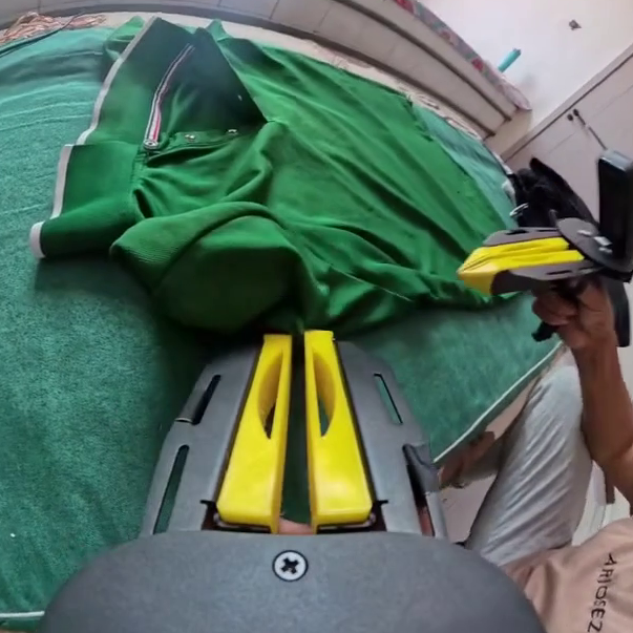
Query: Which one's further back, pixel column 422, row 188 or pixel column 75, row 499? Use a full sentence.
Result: Between pixel column 422, row 188 and pixel column 75, row 499, the one lying at greater depth is pixel column 422, row 188.
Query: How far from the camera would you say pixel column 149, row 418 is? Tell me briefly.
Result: The scene depth at pixel column 149, row 418 is 23.8 cm.
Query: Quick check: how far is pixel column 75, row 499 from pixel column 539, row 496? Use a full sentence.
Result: The estimated distance from pixel column 539, row 496 to pixel column 75, row 499 is 94.6 cm.
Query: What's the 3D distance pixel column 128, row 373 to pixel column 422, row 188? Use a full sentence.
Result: distance from pixel column 128, row 373 to pixel column 422, row 188 is roughly 75.4 cm
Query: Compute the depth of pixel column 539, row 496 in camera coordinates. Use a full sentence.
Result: Pixel column 539, row 496 lies at roughly 55.7 cm from the camera.
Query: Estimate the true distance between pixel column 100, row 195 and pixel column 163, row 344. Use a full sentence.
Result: Pixel column 163, row 344 lies at a distance from pixel column 100, row 195 of about 20.2 cm.
